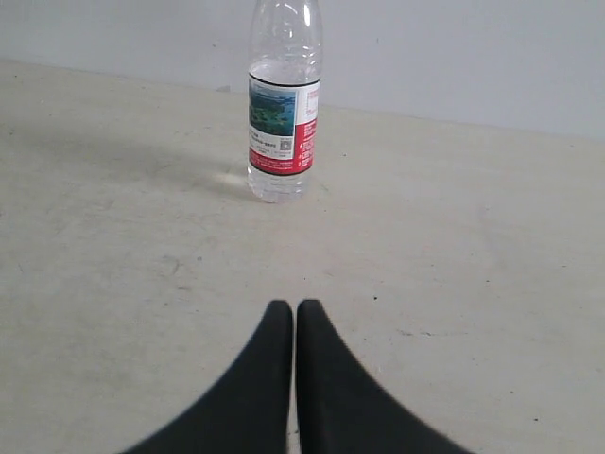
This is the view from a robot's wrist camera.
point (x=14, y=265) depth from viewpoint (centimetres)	37.1
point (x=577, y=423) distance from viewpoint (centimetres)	29.1
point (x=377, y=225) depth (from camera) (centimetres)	44.6
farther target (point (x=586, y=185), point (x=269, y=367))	point (x=586, y=185)
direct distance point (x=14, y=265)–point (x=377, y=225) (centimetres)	31.0
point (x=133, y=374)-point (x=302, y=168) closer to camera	point (x=133, y=374)
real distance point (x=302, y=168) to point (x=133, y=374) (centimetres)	23.3
